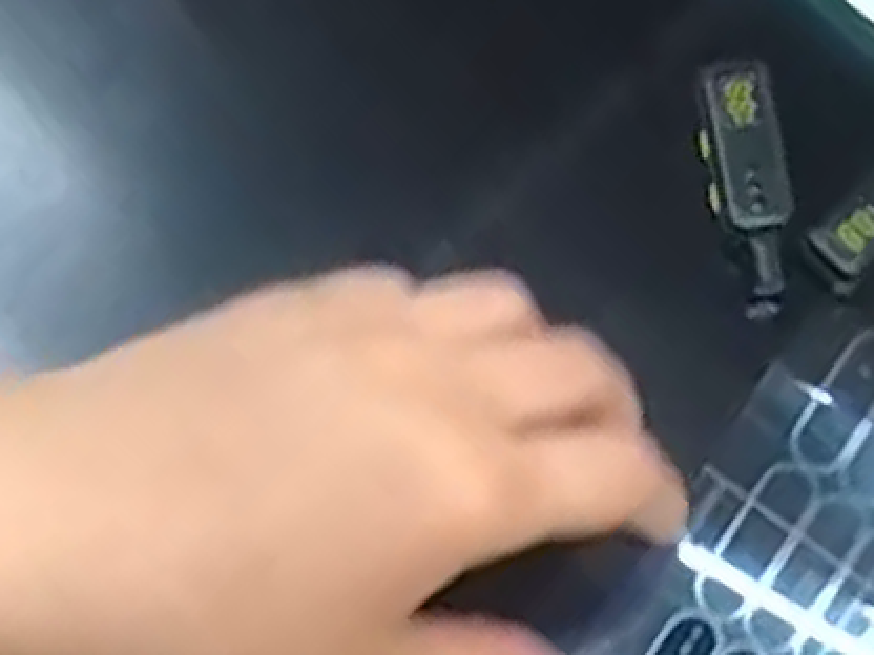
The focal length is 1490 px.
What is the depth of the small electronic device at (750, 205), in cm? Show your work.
Edge pixels: (724, 62), (772, 319)
Actual size: about 6.2 cm
Size in the image = sqrt((772 - 724)^2 + (319 - 62)^2) = 261 px
Depth = focal length * actual size / size in the image = 1490 * 6.2 / 261 = 35.4 cm
